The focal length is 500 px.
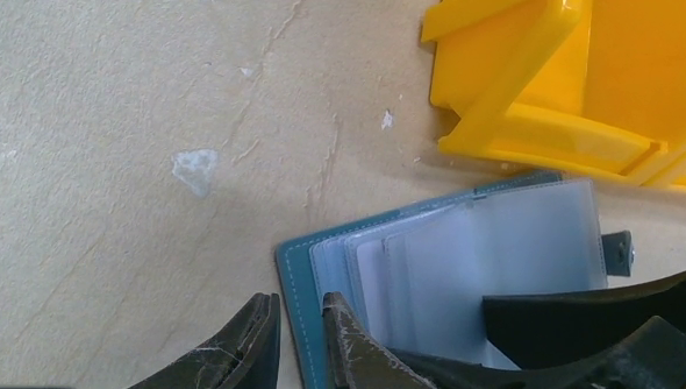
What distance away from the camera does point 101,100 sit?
0.543 feet

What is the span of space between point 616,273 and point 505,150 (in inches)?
3.73

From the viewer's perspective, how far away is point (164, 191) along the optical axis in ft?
0.57

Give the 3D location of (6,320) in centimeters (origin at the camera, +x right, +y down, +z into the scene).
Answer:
(-10.7, 4.0, 15.2)

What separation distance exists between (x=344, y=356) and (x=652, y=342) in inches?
2.64

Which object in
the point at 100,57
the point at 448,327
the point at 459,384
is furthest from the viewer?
the point at 448,327

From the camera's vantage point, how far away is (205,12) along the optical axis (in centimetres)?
18.2

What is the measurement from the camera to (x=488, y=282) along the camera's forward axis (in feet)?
0.73

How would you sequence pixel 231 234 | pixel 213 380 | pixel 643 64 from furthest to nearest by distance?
1. pixel 643 64
2. pixel 231 234
3. pixel 213 380

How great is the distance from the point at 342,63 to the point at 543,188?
0.355ft

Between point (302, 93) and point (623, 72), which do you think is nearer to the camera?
point (302, 93)

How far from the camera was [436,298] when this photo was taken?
21.2 centimetres

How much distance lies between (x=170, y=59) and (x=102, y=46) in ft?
0.07

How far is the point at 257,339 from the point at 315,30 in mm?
140

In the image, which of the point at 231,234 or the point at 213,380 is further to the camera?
the point at 231,234

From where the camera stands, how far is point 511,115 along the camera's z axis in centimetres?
19.0

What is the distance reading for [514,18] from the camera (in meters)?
0.17

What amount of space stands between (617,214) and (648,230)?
0.03 m

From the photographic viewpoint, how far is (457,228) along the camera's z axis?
0.722 ft

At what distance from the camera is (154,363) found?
0.567 ft

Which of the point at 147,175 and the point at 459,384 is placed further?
the point at 147,175

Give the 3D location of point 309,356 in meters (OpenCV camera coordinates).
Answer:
(-0.013, 0.065, 0.196)

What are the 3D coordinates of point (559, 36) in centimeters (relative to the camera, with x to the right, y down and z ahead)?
(6.8, -4.9, 16.1)
